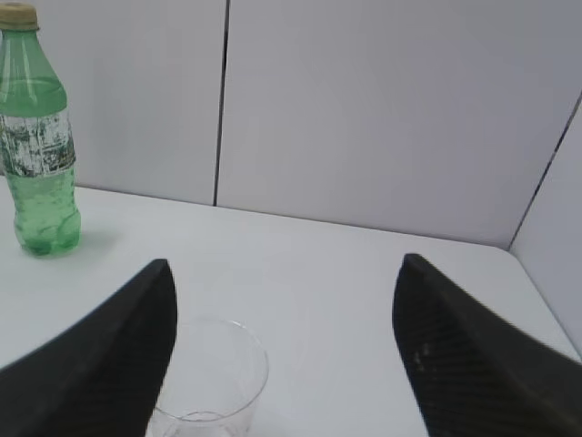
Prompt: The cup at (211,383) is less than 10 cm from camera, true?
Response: No

